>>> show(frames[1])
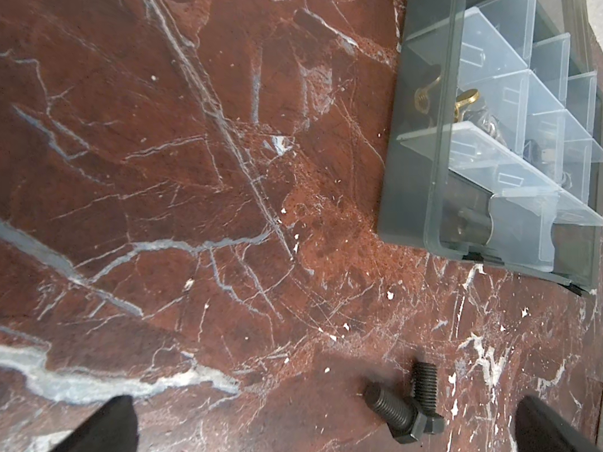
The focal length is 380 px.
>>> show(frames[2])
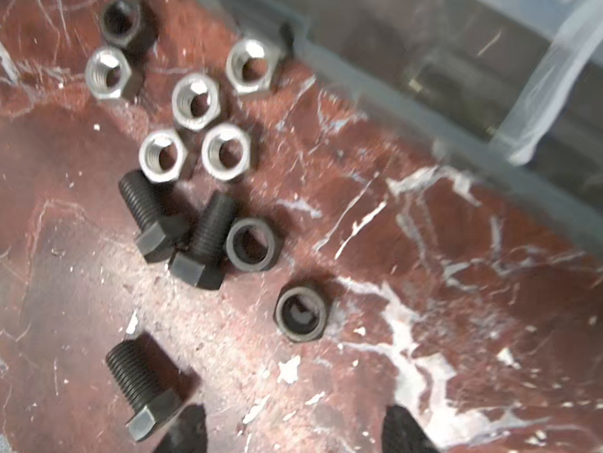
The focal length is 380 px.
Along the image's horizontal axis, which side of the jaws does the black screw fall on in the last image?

left

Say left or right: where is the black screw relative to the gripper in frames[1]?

right

